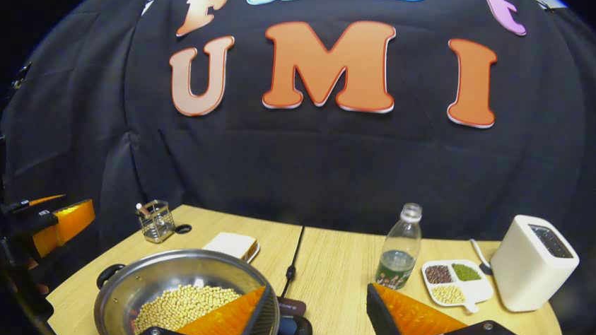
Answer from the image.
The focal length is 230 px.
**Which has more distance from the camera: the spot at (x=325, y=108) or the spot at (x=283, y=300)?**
spot at (x=325, y=108)

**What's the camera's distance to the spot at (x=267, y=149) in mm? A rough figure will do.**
636

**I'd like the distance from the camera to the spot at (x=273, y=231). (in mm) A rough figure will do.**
577

